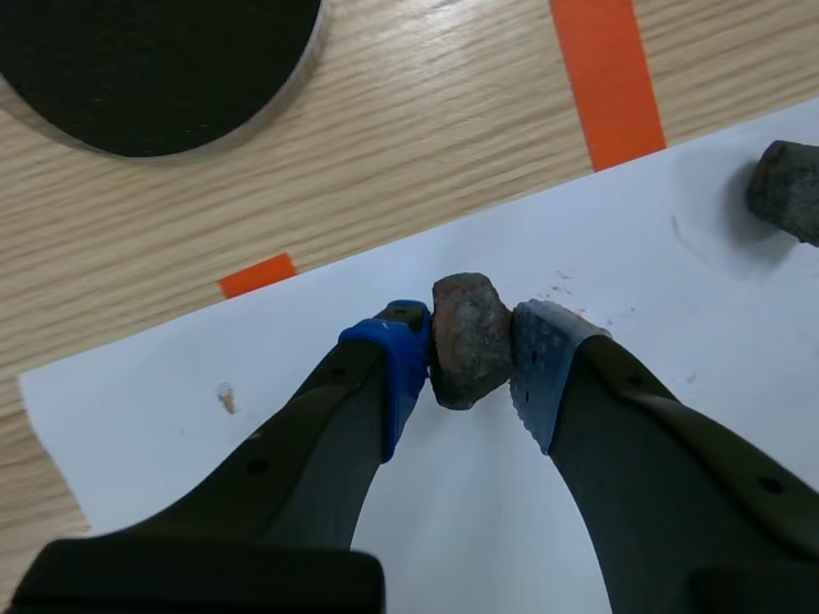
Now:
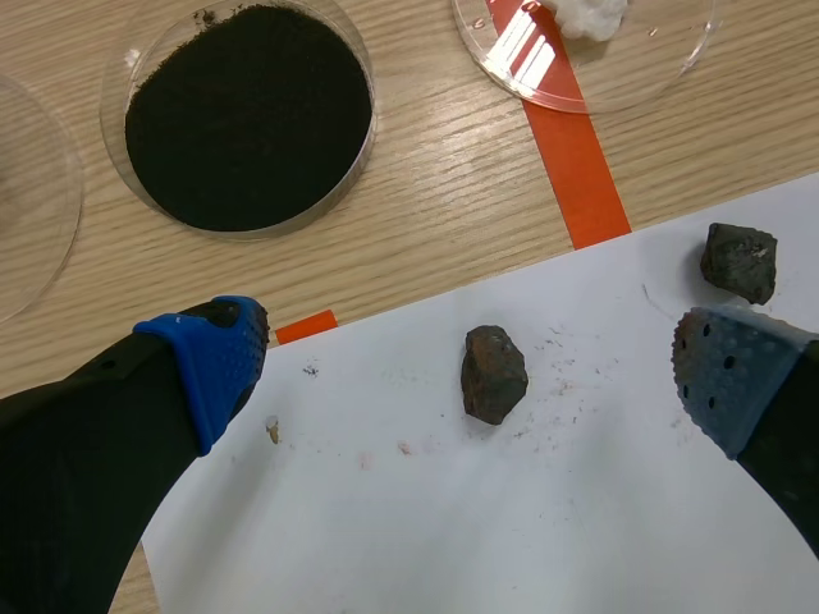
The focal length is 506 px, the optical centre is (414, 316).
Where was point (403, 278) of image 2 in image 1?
[377, 210]
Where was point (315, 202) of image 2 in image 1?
[254, 111]
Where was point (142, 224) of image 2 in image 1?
[18, 140]
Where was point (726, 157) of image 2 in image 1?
[801, 42]
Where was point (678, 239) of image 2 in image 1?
[723, 158]
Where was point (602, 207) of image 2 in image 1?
[632, 114]
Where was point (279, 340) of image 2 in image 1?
[225, 293]
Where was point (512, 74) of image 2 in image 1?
out of view
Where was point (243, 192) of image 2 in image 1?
[154, 95]
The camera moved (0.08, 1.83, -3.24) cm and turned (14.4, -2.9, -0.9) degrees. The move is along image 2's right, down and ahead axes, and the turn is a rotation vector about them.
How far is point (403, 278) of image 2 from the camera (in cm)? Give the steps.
Match in image 1: (377, 210)
Lens distortion: small
Corrected for the turn = (377, 210) rotated by (-14.4, 2.9, 0.9) degrees = (404, 338)
Parallax in y = 338 − 278 = 60 px
Pixels from centre = 338 − 316 = 22 px
Depth = (focal length × move down − pixels from centre × move ahead) ÷ parallax = (506 × 1.83 − 22 × (-3.24)) ÷ 60 = (925.98 − (-71.28)) ÷ 60 = 997.26 ÷ 60 = 16.6 cm
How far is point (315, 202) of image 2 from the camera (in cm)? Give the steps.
Match in image 1: (254, 111)
Lens distortion: small
Corrected for the turn = (254, 111) rotated by (-14.4, 2.9, 0.9) degrees = (293, 248)
Parallax in y = 248 − 202 = 46 px
Pixels from centre = 248 − 316 = -68 px
Depth = (focal length × move down − pixels from centre × move ahead) ÷ parallax = (506 × 1.83 − (-68) × (-3.24)) ÷ 46 = (925.98 − 220.32) ÷ 46 = 705.66 ÷ 46 = 15.3 cm
